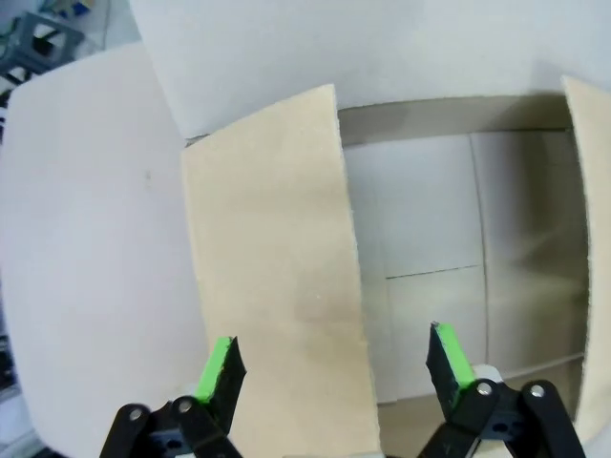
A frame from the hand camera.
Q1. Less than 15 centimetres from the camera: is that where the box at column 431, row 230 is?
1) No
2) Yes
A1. 1) No

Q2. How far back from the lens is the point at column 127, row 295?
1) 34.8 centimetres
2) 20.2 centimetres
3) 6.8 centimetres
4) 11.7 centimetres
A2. 1) 34.8 centimetres

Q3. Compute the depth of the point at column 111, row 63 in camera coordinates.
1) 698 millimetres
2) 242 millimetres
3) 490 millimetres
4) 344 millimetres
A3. 4) 344 millimetres

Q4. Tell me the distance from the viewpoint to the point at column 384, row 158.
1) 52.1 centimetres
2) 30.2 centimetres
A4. 2) 30.2 centimetres

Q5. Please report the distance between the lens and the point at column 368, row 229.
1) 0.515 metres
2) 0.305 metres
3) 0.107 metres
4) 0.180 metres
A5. 2) 0.305 metres

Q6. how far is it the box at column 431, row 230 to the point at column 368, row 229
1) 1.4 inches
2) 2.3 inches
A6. 2) 2.3 inches

